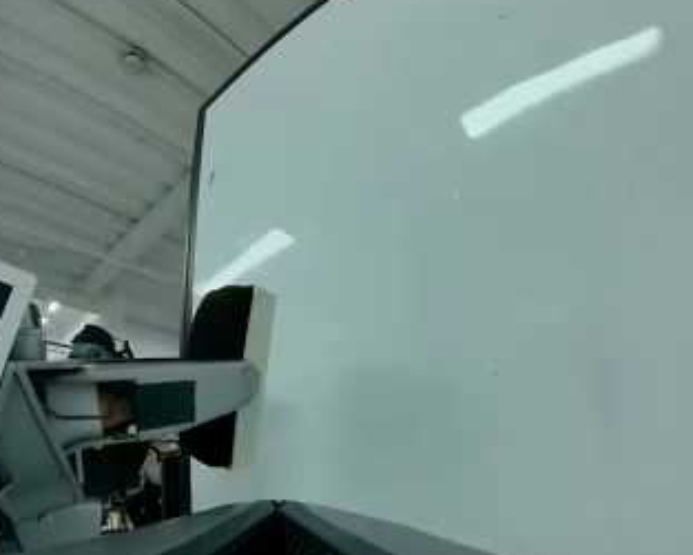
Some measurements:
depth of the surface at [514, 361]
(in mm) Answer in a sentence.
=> The distance from the camera to the surface at [514, 361] is 167 mm.
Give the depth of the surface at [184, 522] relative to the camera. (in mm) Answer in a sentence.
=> The camera sees the surface at [184, 522] at a depth of 69 mm.
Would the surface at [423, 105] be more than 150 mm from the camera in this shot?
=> yes
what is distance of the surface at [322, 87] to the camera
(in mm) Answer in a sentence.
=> From the lens, the surface at [322, 87] is about 335 mm away.
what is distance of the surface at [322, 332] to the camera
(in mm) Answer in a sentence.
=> The depth of the surface at [322, 332] is 237 mm.
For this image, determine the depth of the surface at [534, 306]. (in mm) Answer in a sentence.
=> Seen from the camera, the surface at [534, 306] lies at a depth of 171 mm.
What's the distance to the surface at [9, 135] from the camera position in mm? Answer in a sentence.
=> The range from the camera to the surface at [9, 135] is 1289 mm.
